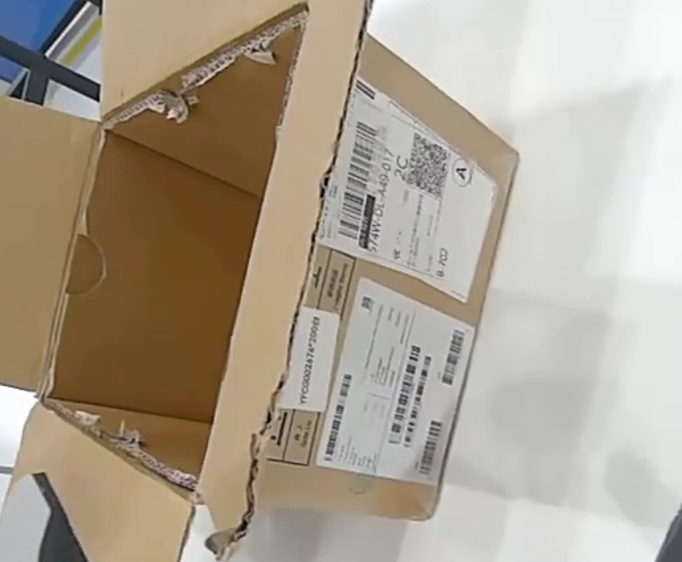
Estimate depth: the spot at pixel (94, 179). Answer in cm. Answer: Approx. 56 centimetres.
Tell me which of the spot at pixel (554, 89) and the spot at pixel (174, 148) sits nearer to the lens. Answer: The spot at pixel (554, 89).
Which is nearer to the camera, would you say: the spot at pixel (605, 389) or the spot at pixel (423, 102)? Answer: The spot at pixel (605, 389).
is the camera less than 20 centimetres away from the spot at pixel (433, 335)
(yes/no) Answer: No.
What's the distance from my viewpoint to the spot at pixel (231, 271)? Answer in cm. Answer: Approx. 62 centimetres.
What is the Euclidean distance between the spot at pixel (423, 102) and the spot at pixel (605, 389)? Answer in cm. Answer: Approx. 19 centimetres.
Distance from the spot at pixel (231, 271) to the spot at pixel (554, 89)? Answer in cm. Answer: Approx. 34 centimetres.
